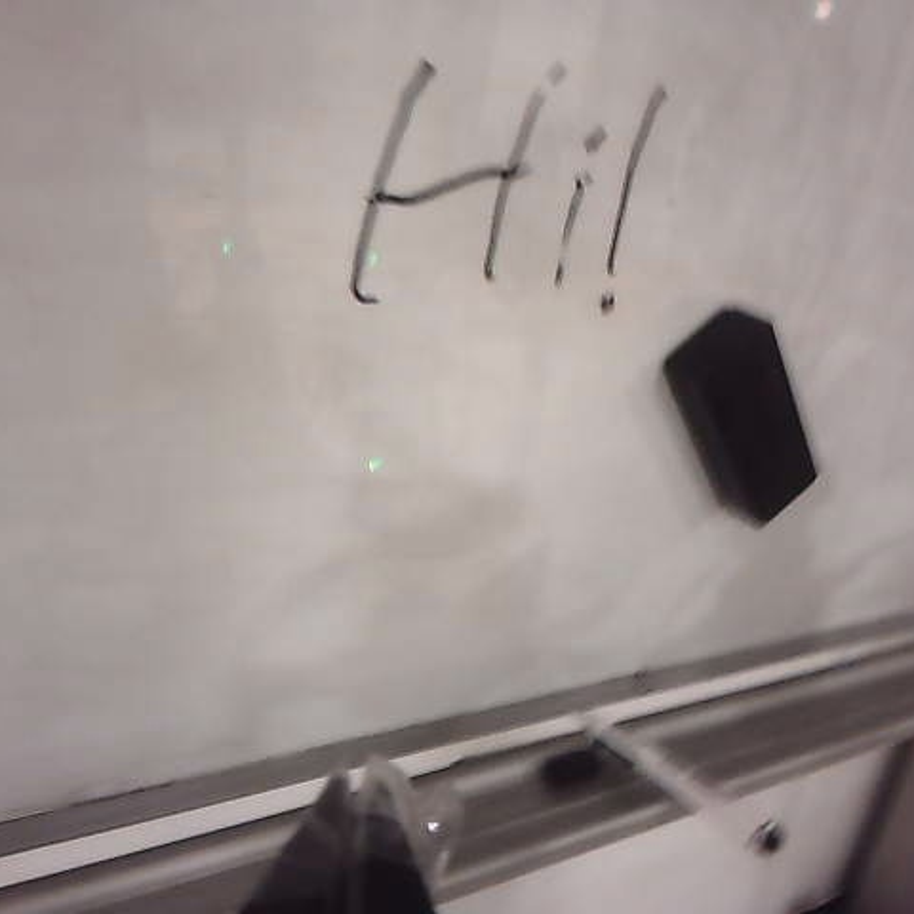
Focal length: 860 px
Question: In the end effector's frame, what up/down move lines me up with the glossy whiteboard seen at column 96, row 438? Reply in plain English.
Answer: It's 6.9 centimetres down.

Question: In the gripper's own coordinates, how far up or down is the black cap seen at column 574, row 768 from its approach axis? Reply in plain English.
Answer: Move 31.4 centimetres down.

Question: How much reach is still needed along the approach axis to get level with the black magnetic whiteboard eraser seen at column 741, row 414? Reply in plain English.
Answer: About 33.7 centimetres along the axis.

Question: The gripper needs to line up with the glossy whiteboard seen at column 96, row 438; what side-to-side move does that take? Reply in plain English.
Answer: 11.8 centimetres left or so.

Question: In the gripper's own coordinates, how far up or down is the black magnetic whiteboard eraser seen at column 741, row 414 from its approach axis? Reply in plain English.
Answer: Move 11.6 centimetres down.

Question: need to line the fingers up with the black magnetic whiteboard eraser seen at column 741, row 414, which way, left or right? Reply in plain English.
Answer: The black magnetic whiteboard eraser seen at column 741, row 414? right.

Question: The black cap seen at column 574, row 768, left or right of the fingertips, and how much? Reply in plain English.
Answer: Probably 8.6 centimetres right.

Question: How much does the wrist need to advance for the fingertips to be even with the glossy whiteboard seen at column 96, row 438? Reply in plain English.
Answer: 21.8 centimetres ahead.

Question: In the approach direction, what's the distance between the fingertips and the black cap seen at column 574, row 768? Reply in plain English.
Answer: About 28.3 centimetres.

